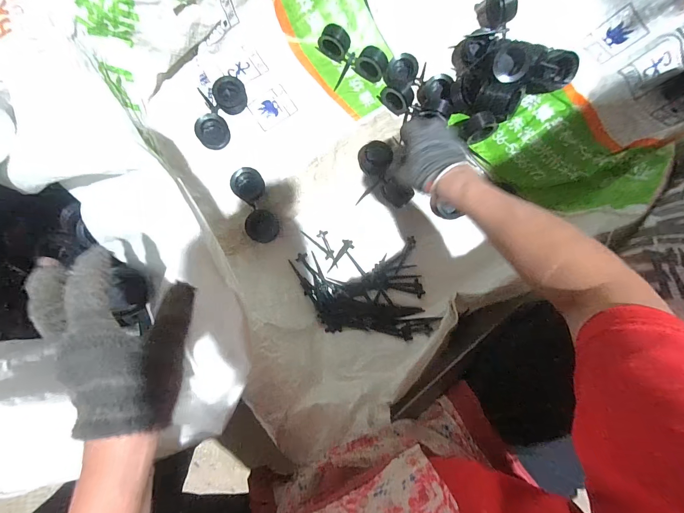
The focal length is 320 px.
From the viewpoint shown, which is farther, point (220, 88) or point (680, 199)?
point (220, 88)

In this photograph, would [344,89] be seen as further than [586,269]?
Yes

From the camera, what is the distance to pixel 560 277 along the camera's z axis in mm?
292

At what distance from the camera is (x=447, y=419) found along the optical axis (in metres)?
0.41

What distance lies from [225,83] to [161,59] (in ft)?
0.34

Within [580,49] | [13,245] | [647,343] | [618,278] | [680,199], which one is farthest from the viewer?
[580,49]

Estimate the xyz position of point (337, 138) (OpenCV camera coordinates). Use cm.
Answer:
(-1.0, -23.1, 63.0)

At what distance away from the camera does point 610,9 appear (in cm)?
53.6

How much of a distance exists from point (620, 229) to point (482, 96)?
319 millimetres

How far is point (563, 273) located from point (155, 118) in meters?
0.67

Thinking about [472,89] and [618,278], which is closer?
[618,278]

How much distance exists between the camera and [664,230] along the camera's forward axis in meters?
0.36

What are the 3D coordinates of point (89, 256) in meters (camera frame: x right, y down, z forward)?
(-0.189, 0.000, 0.241)

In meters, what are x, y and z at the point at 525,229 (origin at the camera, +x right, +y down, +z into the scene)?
(0.184, -0.028, 0.323)

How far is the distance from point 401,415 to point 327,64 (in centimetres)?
64.1

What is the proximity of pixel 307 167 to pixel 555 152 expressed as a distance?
1.449ft

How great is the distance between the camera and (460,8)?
60.7 centimetres

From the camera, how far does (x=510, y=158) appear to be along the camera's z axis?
0.59m

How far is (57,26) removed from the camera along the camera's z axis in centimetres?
44.8

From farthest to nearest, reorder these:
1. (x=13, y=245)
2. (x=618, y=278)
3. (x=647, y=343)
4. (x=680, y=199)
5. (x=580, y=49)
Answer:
(x=580, y=49) > (x=13, y=245) > (x=680, y=199) > (x=618, y=278) > (x=647, y=343)

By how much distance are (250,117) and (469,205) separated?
1.492ft

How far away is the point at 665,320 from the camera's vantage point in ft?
0.76

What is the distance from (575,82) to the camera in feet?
1.84
